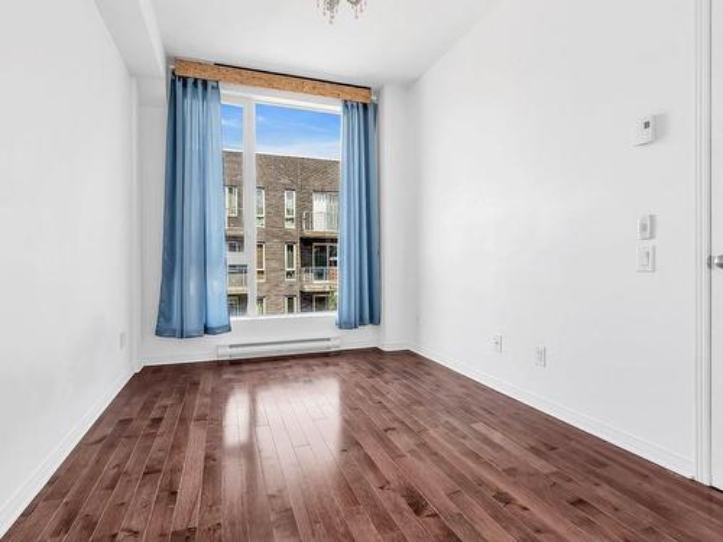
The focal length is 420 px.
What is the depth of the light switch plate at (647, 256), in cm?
212.6
